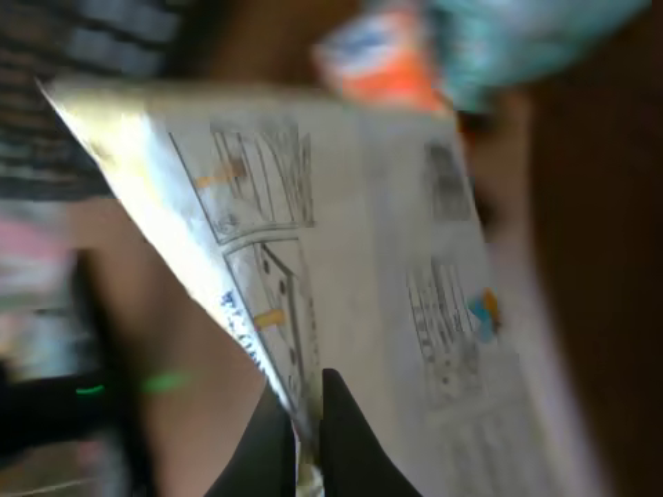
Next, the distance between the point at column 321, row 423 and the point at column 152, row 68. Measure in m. It comes to 0.393 m.
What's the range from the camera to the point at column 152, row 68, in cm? 38.0 cm, roughly.
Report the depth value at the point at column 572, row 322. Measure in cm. Its depth is about 18.9 cm.
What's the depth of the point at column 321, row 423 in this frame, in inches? That's 2.8 in.
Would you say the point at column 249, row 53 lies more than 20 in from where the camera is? no
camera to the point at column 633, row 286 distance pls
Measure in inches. About 7.0 in from the camera.
